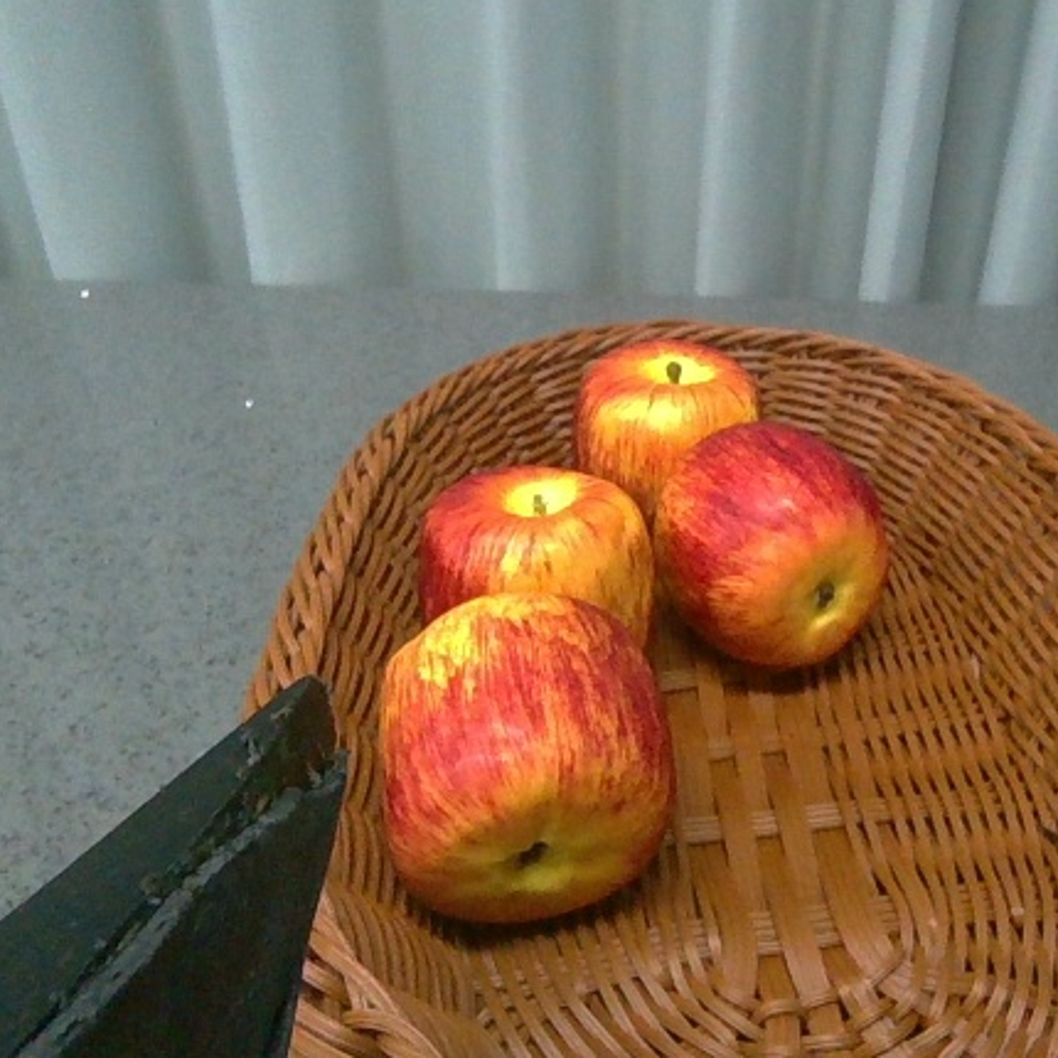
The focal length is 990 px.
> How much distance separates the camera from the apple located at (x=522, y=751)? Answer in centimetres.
around 19.7 cm
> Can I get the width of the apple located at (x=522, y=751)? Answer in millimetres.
around 63 mm
